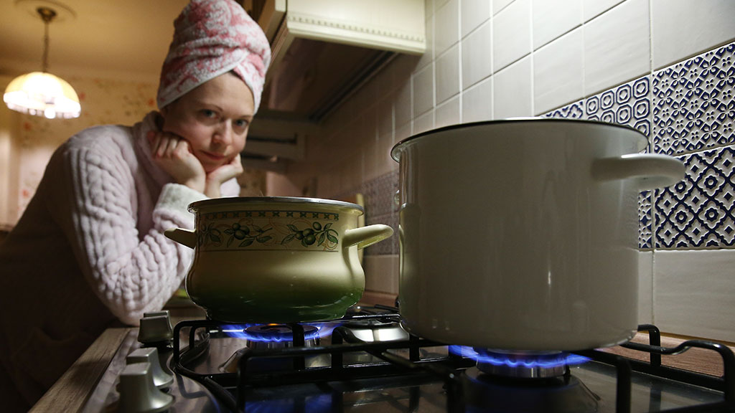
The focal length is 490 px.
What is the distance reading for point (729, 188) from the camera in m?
0.56

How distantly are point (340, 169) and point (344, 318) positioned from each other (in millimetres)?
1377

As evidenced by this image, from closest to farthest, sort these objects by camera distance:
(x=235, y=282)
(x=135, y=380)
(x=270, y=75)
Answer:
(x=135, y=380) → (x=235, y=282) → (x=270, y=75)

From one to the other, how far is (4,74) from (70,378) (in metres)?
4.38

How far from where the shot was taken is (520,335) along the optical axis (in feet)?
0.97

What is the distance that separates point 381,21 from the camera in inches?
49.0

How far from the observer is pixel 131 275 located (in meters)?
0.83

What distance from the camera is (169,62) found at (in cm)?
100

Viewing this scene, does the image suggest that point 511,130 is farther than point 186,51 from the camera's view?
No

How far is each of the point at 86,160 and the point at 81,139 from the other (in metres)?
0.07

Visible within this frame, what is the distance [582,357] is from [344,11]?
1034 mm

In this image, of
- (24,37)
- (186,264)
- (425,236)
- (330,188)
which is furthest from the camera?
(24,37)

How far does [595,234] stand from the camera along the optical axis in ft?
1.00

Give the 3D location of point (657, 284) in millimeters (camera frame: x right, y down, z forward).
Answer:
(379, 102, 646)

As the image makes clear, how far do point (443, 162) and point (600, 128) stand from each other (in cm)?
10

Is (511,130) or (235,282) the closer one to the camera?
(511,130)

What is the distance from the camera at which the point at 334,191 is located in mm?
2006

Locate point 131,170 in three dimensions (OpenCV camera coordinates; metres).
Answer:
(-0.48, -0.07, 1.00)

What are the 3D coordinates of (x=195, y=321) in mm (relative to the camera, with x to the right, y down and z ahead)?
(-169, 113, 485)

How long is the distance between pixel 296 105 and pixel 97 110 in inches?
106

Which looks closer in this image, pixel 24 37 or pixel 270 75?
pixel 270 75

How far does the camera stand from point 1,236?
344 cm

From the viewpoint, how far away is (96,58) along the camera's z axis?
3619 mm
